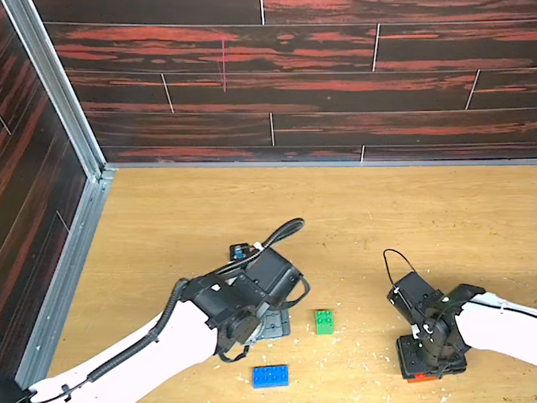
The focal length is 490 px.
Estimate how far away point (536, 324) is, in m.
0.547
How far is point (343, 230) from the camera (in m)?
1.110
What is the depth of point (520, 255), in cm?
105.6
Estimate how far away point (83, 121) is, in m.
1.153
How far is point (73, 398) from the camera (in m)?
0.442
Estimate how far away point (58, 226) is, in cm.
110.0
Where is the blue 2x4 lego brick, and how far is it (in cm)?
(274, 376), 86.9 cm
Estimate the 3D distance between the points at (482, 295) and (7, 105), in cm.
88.8
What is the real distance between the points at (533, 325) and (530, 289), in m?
0.503
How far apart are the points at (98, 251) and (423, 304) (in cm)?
72.7
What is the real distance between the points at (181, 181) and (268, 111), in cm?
28.3
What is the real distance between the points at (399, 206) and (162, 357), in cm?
76.2
